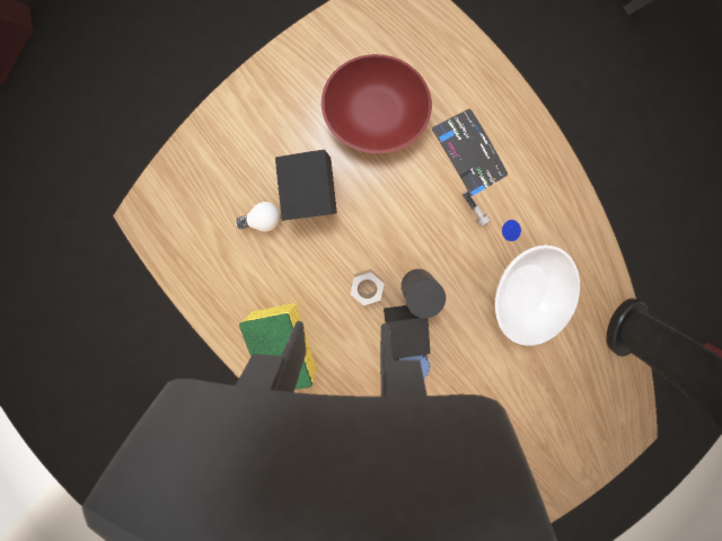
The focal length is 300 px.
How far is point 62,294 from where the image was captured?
3.312 ft

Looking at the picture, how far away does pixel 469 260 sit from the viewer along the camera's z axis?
0.321 m

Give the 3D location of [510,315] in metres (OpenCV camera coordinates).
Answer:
(0.177, 0.053, 0.325)

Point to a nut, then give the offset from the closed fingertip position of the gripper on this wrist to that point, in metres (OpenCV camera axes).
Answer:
[371,295], offset (0.022, -0.011, 0.158)

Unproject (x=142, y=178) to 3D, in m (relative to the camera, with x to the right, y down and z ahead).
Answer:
(-0.281, -0.118, 0.306)

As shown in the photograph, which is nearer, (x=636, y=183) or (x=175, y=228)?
(x=175, y=228)

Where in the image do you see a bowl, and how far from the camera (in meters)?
(376,104), 0.283 meters

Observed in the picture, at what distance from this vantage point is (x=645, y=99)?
2.492 feet

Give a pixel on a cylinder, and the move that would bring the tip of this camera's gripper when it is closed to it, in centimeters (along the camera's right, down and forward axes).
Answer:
[423,293], offset (6.9, -1.6, 11.4)

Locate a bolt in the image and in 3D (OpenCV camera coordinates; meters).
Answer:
(476, 210), at (0.122, -0.064, 0.298)

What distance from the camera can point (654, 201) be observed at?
0.859 meters

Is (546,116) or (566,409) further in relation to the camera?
(566,409)

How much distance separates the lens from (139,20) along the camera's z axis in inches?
28.89

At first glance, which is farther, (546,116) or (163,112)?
(163,112)

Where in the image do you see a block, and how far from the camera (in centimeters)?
(407,333), 29.5 centimeters

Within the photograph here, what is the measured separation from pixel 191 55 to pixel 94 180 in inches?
26.14

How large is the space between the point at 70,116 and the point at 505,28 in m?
1.916

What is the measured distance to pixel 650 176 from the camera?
0.837 metres

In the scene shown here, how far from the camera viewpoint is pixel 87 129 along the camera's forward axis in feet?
2.755

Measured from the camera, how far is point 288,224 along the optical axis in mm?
317

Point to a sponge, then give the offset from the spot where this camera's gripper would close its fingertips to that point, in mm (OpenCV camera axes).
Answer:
(274,335), offset (-80, 30, 138)

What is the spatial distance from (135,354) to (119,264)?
1.349 ft

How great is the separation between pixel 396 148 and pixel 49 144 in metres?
1.806
